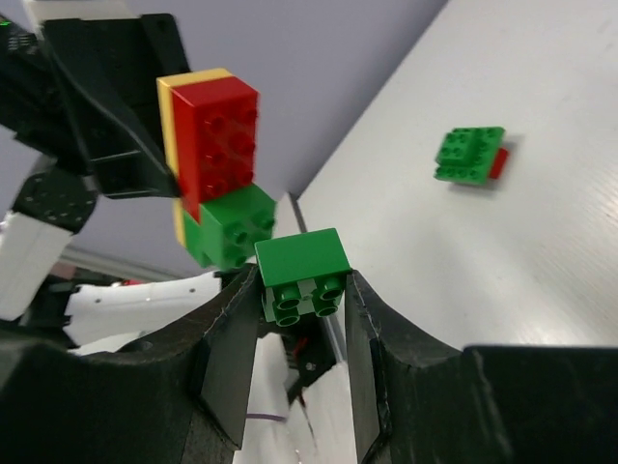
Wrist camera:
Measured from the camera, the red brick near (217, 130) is 15.4 cm away.
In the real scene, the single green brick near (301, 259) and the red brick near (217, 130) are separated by 6.3 cm, point to point.
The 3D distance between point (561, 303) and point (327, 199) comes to 41.7 cm.
